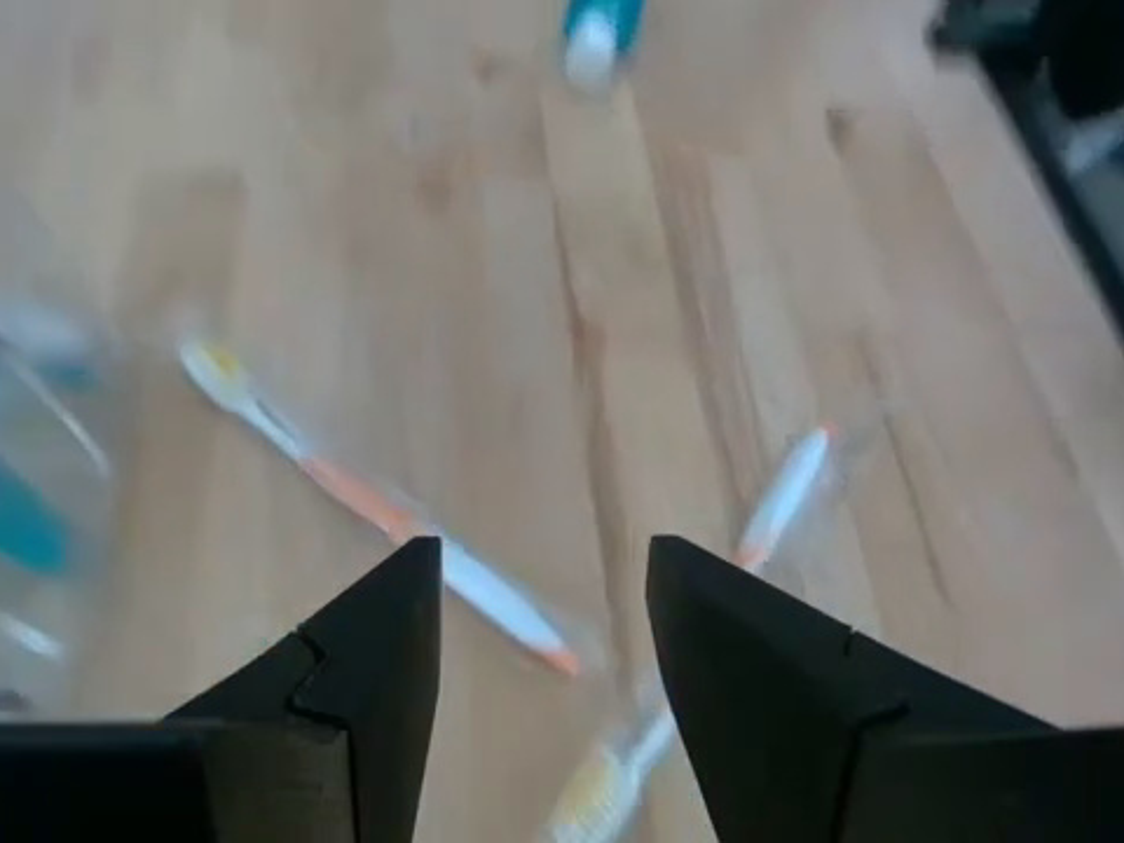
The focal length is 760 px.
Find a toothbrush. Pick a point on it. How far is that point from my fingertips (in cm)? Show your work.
Where the fingertips would meet: at (540, 561), depth ~ 11.0 cm
Toothbrush: at (216, 373), depth ~ 28.3 cm
Forward = object depth - fingertip depth = 28.3 - 11.0 = 17.3 cm
Right of the fingertips ~ -10.5 cm
Down from the fingertips ~ -4.0 cm
Distance = sqrt(forward**2 + right**2 + down**2) = sqrt(17.3**2 + (-10.5)**2 + (-4.0)**2) = 20.6 cm
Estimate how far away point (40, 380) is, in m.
0.282
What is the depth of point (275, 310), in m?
0.300
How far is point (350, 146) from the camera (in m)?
0.343
